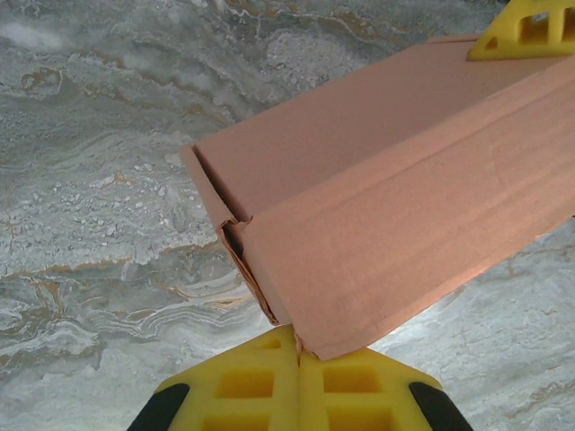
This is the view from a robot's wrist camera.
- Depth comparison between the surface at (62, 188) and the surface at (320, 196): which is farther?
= surface at (62, 188)
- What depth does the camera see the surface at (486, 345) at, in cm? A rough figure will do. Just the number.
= 27
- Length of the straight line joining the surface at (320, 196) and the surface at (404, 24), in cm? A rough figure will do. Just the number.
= 22
